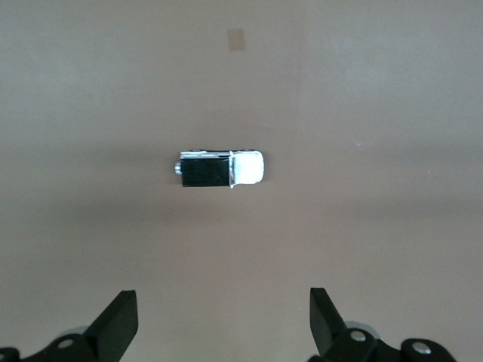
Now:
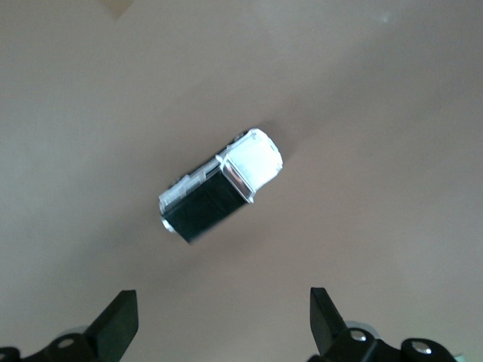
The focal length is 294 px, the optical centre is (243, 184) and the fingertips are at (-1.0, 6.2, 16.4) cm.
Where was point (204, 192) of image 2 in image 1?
[212, 163]
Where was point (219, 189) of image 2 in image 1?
[221, 168]
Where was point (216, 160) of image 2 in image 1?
[229, 153]
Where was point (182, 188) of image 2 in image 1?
[199, 154]
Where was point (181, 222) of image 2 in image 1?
[187, 171]
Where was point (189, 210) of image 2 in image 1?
[197, 168]
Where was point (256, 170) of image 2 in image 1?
[244, 174]
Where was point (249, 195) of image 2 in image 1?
[232, 184]
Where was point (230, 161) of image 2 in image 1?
[235, 158]
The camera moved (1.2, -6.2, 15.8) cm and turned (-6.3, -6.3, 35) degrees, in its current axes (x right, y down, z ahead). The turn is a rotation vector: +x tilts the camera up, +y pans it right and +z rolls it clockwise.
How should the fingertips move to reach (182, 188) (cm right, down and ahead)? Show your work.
In image 1: (199, 154)
Lens distortion: small
With the camera's turn undone = (199, 154) rotated by (6.3, 6.3, -35) degrees = (211, 145)
Shift in y = 145 - 188 = -43 px
Pixels from centre = 145 - 184 = -39 px
Depth = (focal length * move down - pixels from centre * move ahead) / shift = (294 * (-6.2) - (-39) * 15.8) / (-43) = (-1822.8 - (-616.2)) / (-43) = -1206.6 / (-43) = 28.1 cm
Right of the camera = (x - centre x) * depth / focal length = (182 - 243) * 28.1 / 294 = -5.8 cm
Down from the camera = (y - centre y) * depth / focal length = (188 - 184) * 28.1 / 294 = 0.4 cm
From the fingertips = (right, down, depth) - fingertips = (-5.8, 0.4, 28.1) - (-1.0, 6.2, 16.4) = (-4.8, -5.8, 11.7) cm
Between the fingers? no
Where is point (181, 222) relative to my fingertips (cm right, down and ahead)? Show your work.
In image 1: (187, 171)
Lens distortion: small
With the camera's turn undone = (187, 171) rotated by (6.3, 6.3, -35) degrees = (211, 166)
Shift in y = 166 - 222 = -56 px
Pixels from centre = 166 - 184 = -18 px
Depth = (focal length * move down - pixels from centre * move ahead) / shift = (294 * (-6.2) - (-18) * 15.8) / (-56) = (-1822.8 - (-284.4)) / (-56) = -1538.4 / (-56) = 27.5 cm
Right of the camera = (x - centre x) * depth / focal length = (181 - 243) * 27.5 / 294 = -5.8 cm
Down from the camera = (y - centre y) * depth / focal length = (222 - 184) * 27.5 / 294 = 3.6 cm
From the fingertips = (right, down, depth) - fingertips = (-5.8, 3.6, 27.5) - (-1.0, 6.2, 16.4) = (-4.8, -2.6, 11.1) cm
Between the fingers? no
